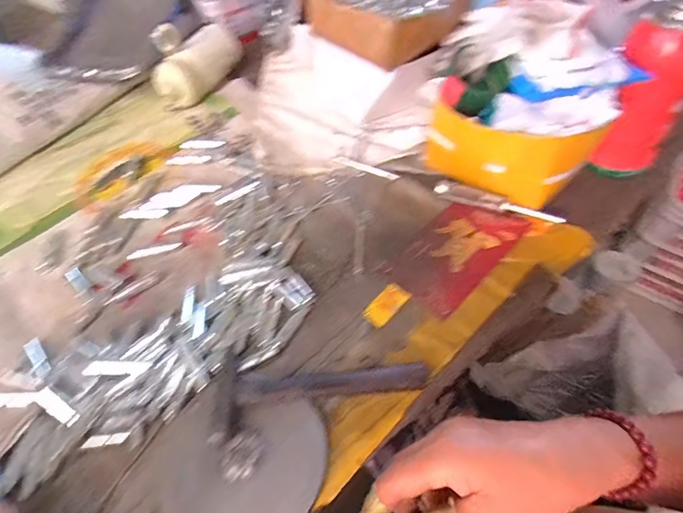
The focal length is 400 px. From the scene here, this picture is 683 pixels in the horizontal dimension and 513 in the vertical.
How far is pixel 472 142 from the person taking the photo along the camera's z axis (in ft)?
1.42

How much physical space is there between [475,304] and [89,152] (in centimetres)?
54.3

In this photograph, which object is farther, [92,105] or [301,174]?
[92,105]

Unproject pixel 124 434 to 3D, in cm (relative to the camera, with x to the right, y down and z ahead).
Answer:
(-17.9, 14.6, 32.9)

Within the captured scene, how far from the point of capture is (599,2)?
54.0cm

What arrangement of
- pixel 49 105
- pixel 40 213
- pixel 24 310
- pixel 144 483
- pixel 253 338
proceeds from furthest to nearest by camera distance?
1. pixel 49 105
2. pixel 40 213
3. pixel 24 310
4. pixel 253 338
5. pixel 144 483

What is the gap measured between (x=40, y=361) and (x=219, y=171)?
284 mm

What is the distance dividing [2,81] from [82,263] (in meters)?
0.32

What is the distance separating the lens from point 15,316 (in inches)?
16.17

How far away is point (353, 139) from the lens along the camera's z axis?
0.55 meters

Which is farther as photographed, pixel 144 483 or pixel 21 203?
pixel 21 203

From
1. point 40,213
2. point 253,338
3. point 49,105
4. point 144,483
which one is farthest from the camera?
point 49,105

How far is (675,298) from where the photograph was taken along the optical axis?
3.282ft

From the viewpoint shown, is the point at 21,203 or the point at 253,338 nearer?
the point at 253,338

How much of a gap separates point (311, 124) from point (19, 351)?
42.9 cm

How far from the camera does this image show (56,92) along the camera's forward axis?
57.7 centimetres

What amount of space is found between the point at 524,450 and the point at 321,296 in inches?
8.58

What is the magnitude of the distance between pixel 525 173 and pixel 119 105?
579mm

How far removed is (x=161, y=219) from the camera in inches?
18.79

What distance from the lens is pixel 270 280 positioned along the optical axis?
1.353ft

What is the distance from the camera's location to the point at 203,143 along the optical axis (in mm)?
553

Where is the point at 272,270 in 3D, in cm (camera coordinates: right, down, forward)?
(-7.2, 1.5, 41.8)

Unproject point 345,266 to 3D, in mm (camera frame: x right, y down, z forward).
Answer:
(4, 10, 430)
